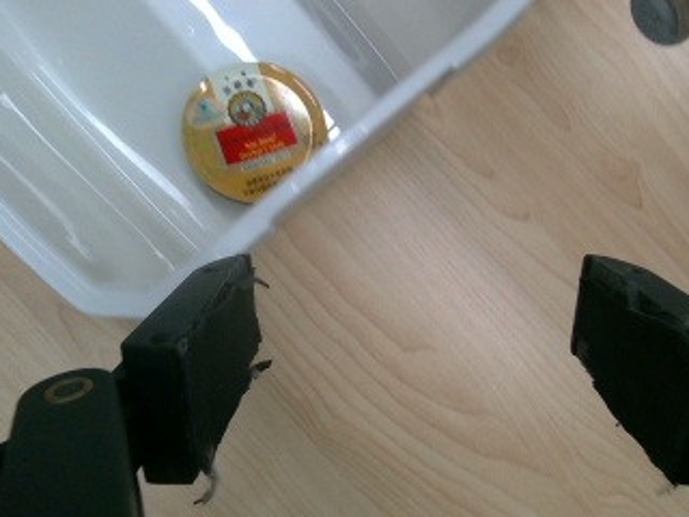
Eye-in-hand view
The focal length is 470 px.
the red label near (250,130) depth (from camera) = 0.232 metres
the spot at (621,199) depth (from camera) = 0.276 metres
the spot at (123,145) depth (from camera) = 0.250 metres
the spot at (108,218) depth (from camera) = 0.249 metres
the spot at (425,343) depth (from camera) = 0.264 metres
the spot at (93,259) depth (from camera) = 0.248 metres
